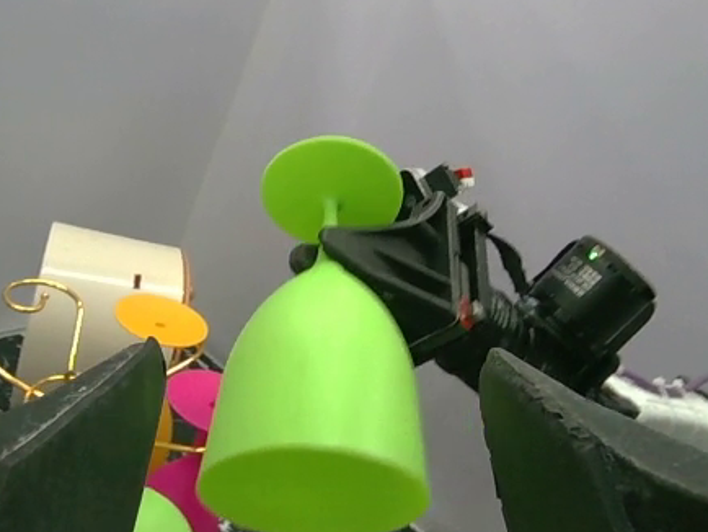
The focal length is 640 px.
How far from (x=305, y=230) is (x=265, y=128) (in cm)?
75.8

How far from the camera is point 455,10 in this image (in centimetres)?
85.7

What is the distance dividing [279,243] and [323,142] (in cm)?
76.0

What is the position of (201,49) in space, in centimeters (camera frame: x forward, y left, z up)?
(98.4, 23.7, 33.5)

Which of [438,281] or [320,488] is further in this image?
[438,281]

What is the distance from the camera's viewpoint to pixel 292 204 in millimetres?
330

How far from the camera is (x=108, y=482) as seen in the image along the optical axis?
11.0 centimetres

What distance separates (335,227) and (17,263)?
0.790m

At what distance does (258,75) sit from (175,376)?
2.373 ft

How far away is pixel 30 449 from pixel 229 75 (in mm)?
1045

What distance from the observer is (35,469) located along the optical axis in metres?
0.083

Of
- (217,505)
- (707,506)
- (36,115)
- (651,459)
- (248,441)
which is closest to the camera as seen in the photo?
(707,506)

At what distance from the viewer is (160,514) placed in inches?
13.97

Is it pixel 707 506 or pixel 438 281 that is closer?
pixel 707 506

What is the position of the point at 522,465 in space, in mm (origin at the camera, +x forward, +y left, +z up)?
(115, -30, -36)

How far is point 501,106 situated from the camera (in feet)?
2.749

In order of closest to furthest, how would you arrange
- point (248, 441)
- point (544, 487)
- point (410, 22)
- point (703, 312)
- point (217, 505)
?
point (544, 487), point (248, 441), point (217, 505), point (703, 312), point (410, 22)

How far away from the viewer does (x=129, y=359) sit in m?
0.127

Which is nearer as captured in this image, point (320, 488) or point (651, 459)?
point (651, 459)

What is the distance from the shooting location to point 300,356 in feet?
0.749

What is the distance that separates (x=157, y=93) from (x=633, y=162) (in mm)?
676

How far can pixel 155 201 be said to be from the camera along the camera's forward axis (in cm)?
108.4

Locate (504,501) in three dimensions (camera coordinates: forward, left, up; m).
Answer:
(0.126, -0.030, -0.046)
